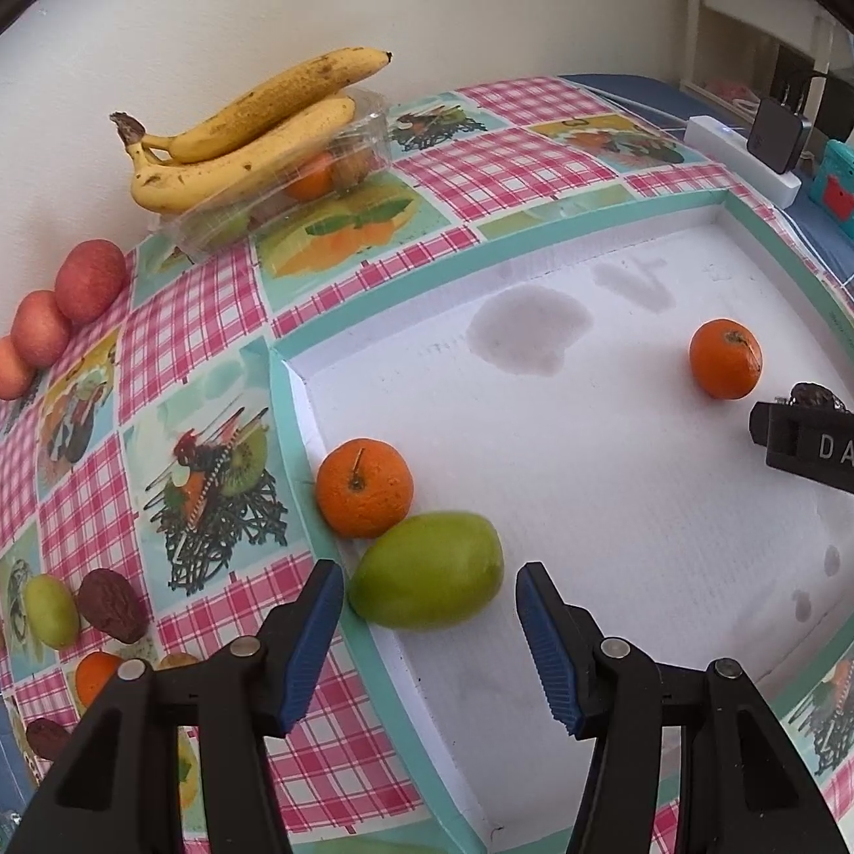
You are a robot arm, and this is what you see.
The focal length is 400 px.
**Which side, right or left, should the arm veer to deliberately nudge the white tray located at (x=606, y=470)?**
right

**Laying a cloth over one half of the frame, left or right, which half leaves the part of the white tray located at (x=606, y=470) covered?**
right

